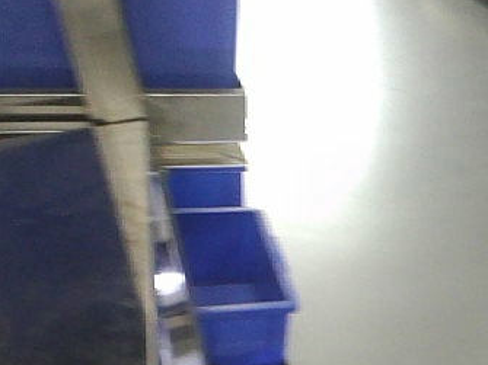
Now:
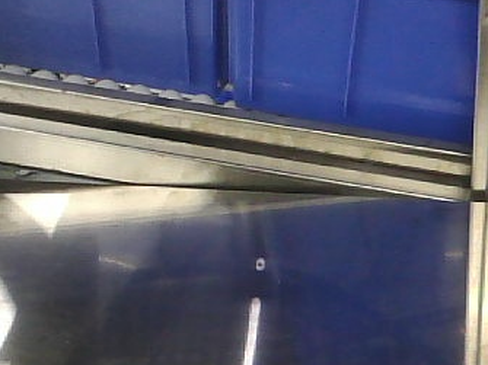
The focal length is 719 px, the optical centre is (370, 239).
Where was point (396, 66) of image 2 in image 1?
[3, 32]
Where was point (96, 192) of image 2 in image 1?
out of view
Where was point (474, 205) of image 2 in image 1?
[94, 129]
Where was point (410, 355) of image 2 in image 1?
[42, 224]
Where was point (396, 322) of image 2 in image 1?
[30, 208]
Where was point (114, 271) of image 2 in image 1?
out of view
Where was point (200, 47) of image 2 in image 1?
out of view
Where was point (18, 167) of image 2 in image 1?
out of view
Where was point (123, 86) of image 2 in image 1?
out of view
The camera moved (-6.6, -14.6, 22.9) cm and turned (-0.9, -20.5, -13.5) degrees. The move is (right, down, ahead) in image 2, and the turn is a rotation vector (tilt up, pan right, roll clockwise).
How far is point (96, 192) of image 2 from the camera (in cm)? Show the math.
Same point in image 1: out of view, so can't triangulate
Estimated depth ~ 70.6 cm
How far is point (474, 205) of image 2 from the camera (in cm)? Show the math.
Same point in image 1: (94, 129)
Lens distortion: small
With the camera's turn undone = (94, 129) rotated by (0.9, 20.5, 13.5) degrees = (393, 96)
Shift in y = 96 - 205 = -109 px
Pixels from centre = 96 - 239 = -143 px
Depth = (focal length * move down - pixels from centre * move ahead) / shift = (719 * (-14.6) - (-143) * 22.9) / (-109) = (-10497.4 - (-3274.7)) / (-109) = -7222.7 / (-109) = 66.3 cm
